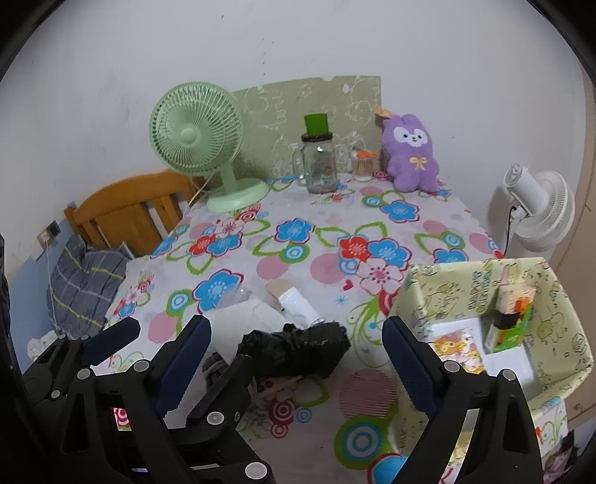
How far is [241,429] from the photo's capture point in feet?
0.573

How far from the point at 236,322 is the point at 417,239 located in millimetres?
309

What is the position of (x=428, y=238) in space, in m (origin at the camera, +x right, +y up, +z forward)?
(0.228, 0.028, 0.348)

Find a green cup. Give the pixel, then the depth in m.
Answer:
[316,124], 0.434 m

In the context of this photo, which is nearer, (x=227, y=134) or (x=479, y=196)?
(x=227, y=134)

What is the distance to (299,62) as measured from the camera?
43.2 centimetres

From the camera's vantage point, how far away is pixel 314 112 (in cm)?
52.3

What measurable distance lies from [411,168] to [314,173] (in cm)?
22.4

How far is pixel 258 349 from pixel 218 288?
18.1 centimetres

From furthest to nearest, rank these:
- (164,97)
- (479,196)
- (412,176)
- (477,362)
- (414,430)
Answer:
1. (479,196)
2. (412,176)
3. (164,97)
4. (477,362)
5. (414,430)

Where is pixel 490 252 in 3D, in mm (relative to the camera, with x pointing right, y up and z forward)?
(339, 4, 293)

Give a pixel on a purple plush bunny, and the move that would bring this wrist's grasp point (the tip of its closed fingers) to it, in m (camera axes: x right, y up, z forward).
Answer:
[409,156], offset (0.261, 0.263, 0.319)

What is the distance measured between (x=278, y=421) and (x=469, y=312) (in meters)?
0.230

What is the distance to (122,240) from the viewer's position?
834mm

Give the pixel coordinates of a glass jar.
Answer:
(318, 164)

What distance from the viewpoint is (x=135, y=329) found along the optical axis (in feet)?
0.465

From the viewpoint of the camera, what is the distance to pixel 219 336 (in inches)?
8.30

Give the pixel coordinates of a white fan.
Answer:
[536, 208]

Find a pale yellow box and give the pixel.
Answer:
[555, 324]

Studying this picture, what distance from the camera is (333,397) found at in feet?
0.633

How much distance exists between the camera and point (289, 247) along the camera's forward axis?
1.261ft

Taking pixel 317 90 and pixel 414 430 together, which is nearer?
pixel 414 430
